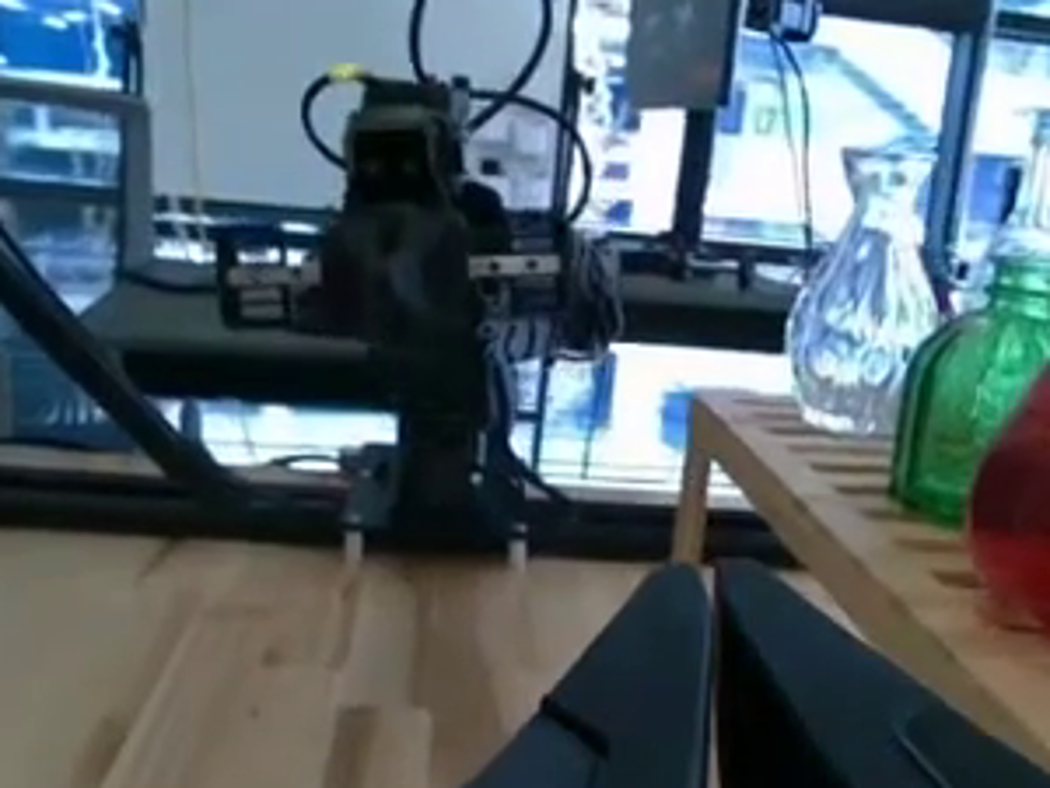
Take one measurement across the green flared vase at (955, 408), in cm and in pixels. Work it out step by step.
Real size ≈ 8.6 cm
Endpoints: (904, 501), (1039, 256)
Size in pixels = √((1039 - 904)² + (501 - 256)²) = 280 px
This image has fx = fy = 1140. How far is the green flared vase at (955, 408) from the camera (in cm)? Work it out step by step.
Depth = focal length × real size / size in pixels = 1140 × 8.6 / 280 = 35.0 cm
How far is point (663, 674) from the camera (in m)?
0.079
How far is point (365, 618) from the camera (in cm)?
63.9
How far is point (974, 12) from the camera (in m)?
3.634
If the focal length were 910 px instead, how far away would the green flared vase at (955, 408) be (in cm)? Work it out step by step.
Depth = focal length × real size / size in pixels = 910 × 8.6 / 280 = 27.9 cm
